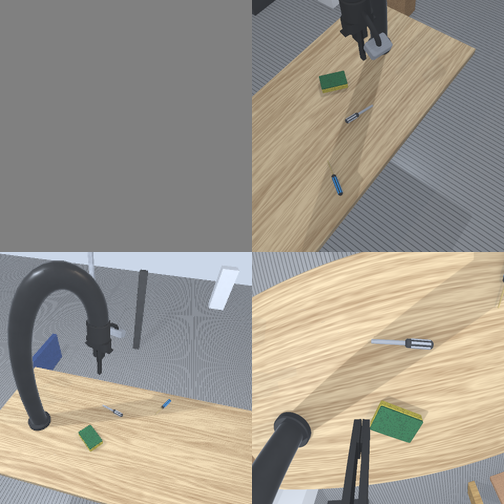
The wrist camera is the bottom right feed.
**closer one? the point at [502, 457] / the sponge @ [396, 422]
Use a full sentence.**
The point at [502, 457] and the sponge @ [396, 422] differ in depth, and the closer of them is the sponge @ [396, 422].

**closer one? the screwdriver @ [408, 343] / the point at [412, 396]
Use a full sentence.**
The screwdriver @ [408, 343] and the point at [412, 396] differ in depth, and the closer of them is the screwdriver @ [408, 343].

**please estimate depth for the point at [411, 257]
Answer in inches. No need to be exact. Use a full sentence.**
In this image, the depth of the point at [411, 257] is roughly 12 inches.

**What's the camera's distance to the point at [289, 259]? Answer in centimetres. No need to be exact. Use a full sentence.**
The point at [289, 259] is at a depth of 105 centimetres.

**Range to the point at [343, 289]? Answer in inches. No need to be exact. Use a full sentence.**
The distance from the camera to the point at [343, 289] is 13 inches.

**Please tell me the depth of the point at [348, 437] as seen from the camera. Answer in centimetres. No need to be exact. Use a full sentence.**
The point at [348, 437] sits 44 centimetres from the camera.

